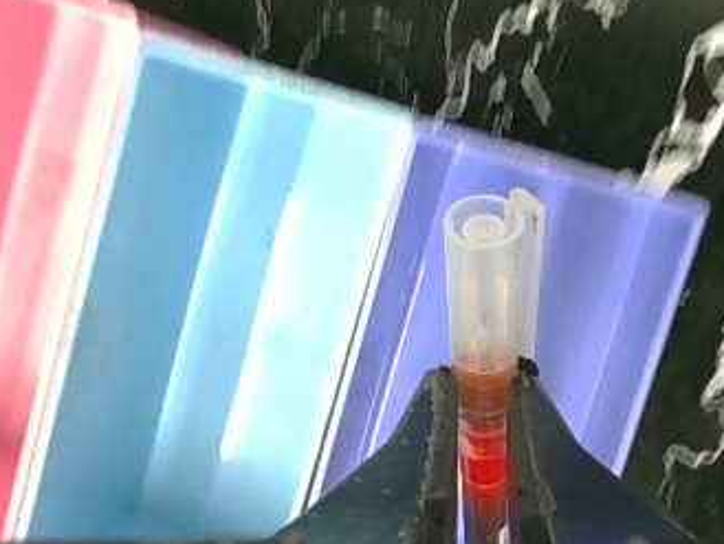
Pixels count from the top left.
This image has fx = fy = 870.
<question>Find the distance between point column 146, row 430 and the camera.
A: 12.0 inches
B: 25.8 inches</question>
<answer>A</answer>
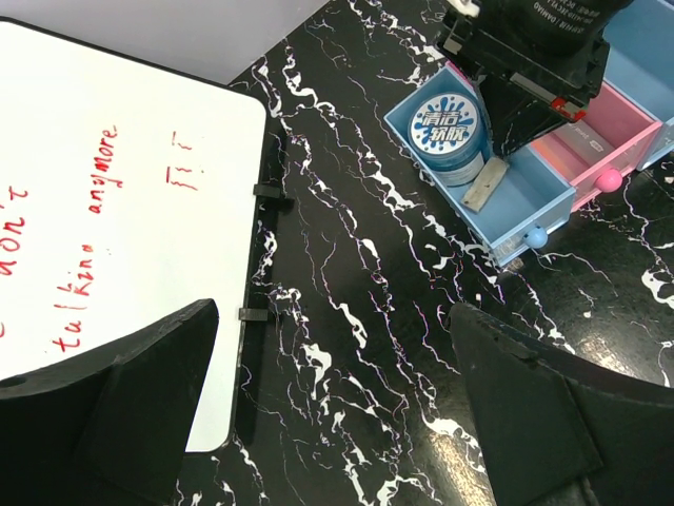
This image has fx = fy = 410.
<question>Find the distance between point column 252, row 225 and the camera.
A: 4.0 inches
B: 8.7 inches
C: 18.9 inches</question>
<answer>C</answer>
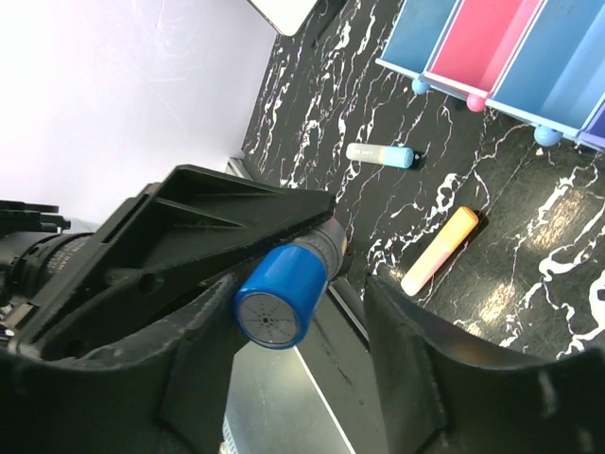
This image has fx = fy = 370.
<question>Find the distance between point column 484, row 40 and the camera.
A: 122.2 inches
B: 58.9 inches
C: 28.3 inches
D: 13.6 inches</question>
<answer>D</answer>
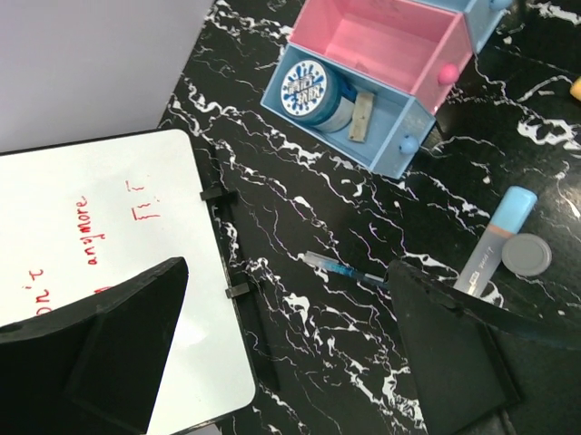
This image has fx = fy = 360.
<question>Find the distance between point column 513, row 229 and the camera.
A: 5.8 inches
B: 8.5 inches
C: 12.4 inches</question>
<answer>C</answer>
